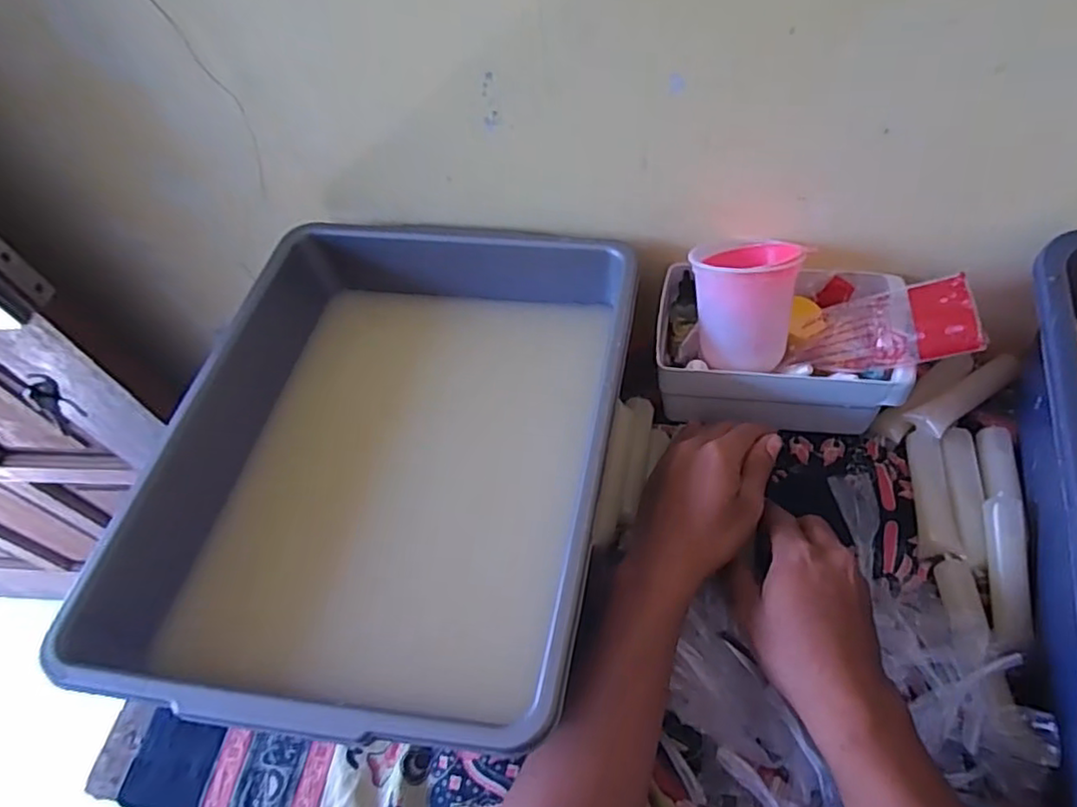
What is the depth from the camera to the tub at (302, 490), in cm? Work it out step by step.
Opposite edges: (48, 630), (578, 630)
Actual size parallel to the image plane ~ 40.4 cm
Size in the image = 578 - 48 = 530 px
Focal length ~ 650 px
Depth = focal length * actual size / size in the image = 650 * 40.4 / 530 = 49.5 cm
